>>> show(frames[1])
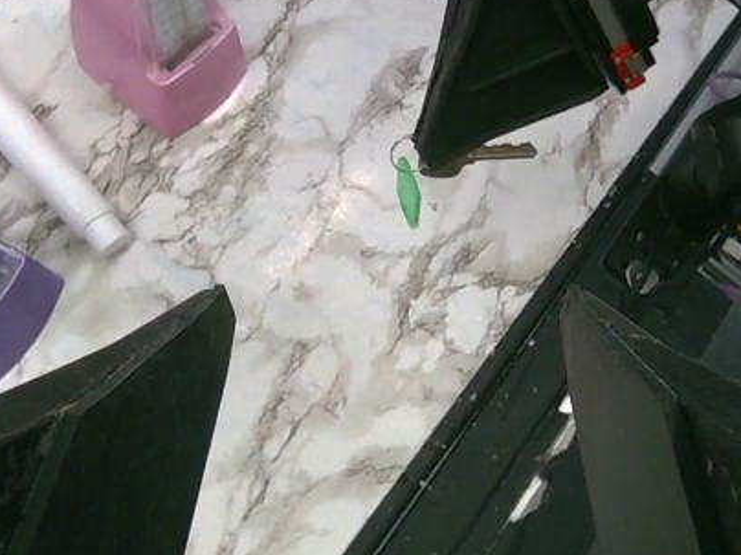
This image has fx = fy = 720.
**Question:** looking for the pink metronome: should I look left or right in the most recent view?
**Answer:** left

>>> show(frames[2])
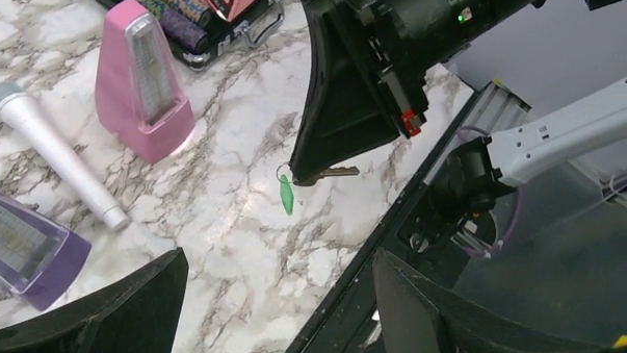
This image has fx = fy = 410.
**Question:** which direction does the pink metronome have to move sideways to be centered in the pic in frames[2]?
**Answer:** right

